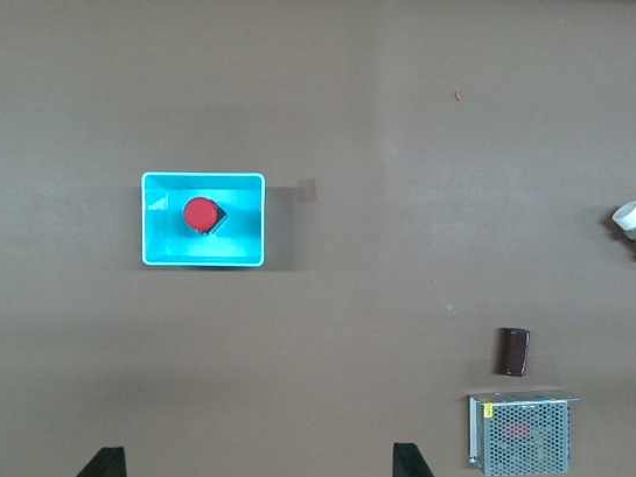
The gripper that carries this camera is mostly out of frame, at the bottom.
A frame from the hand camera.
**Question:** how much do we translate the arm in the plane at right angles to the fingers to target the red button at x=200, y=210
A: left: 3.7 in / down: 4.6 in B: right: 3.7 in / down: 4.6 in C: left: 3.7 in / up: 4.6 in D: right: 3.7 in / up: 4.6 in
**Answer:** C: left: 3.7 in / up: 4.6 in

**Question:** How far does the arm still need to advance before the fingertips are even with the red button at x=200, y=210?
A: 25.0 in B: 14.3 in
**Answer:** B: 14.3 in

